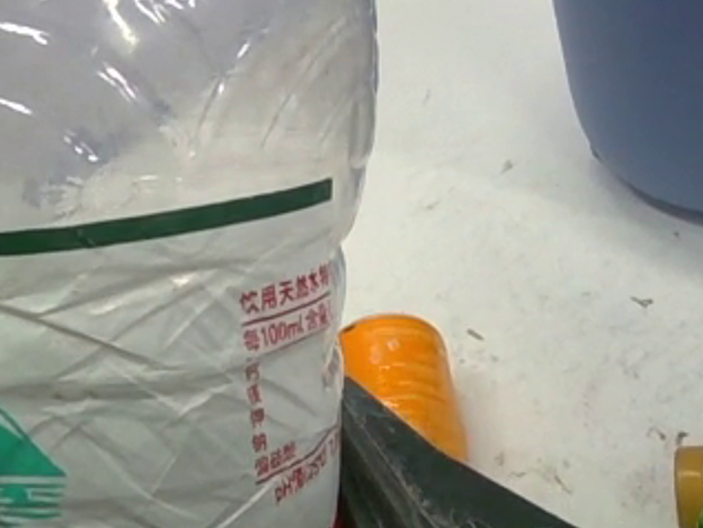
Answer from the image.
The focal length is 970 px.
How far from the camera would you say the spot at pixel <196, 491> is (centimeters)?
8.5 centimeters
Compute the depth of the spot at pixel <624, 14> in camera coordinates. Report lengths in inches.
20.3 inches
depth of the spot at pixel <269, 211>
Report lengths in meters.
0.086 meters
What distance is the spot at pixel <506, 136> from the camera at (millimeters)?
710 millimeters
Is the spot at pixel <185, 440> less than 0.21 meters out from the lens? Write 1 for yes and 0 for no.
1
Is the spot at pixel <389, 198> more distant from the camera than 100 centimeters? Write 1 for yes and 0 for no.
0
